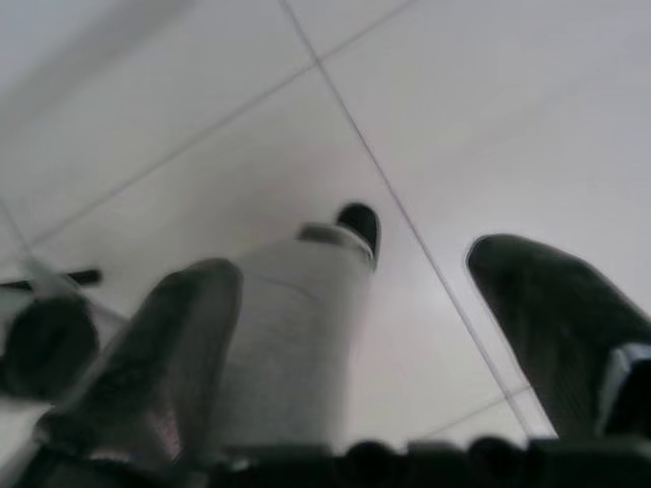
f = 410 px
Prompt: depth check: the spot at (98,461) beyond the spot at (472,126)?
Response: No.

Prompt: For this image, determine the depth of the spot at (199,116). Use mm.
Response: 587 mm.

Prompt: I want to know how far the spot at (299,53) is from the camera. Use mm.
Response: 569 mm.

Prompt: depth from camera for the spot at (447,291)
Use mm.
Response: 550 mm.

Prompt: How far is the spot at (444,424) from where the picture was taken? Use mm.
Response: 551 mm.

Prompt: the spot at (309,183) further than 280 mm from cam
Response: Yes.

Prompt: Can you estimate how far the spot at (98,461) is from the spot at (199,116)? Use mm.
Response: 588 mm.

